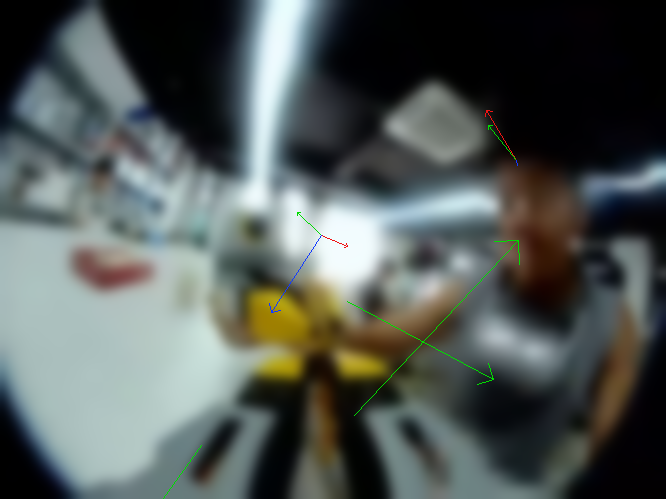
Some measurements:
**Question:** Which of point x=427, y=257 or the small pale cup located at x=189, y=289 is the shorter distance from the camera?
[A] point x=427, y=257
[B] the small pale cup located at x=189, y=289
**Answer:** [B]

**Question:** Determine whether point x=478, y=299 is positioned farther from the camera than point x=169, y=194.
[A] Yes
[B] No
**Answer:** [B]

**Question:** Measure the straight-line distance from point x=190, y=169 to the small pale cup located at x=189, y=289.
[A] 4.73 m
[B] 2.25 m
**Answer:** [A]

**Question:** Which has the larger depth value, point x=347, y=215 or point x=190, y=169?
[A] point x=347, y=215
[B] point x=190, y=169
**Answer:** [A]

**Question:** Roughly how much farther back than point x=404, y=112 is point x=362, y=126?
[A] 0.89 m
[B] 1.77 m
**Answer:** [A]

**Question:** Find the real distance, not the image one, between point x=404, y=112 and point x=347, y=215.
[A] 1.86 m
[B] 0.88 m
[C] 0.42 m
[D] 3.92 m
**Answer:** [D]

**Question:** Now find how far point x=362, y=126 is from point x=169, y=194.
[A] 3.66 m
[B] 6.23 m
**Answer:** [A]

